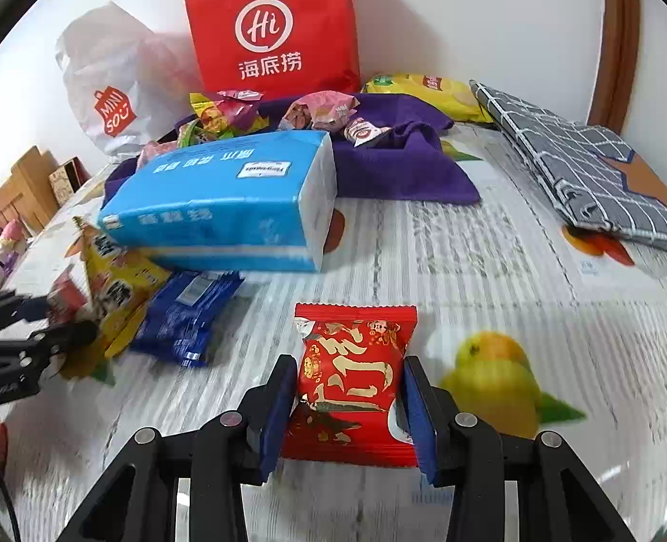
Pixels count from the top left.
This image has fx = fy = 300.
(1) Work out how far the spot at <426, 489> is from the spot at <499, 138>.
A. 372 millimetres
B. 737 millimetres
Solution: A
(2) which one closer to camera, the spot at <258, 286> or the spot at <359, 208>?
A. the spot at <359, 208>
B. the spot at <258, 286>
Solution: B
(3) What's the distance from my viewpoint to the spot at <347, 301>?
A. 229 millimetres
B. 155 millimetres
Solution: B
